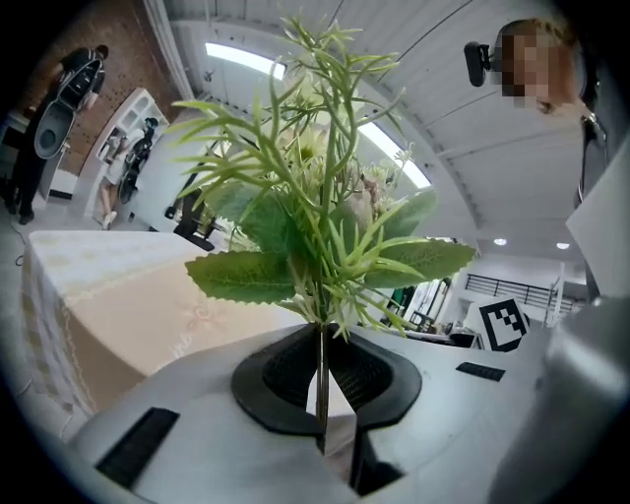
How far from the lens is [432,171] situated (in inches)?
63.11

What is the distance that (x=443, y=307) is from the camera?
5.241m

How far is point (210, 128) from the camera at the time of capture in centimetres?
200.1

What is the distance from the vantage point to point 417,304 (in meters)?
4.743

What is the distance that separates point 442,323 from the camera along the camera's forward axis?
4946mm

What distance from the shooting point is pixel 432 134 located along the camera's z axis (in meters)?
1.210

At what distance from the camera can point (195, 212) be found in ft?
5.763
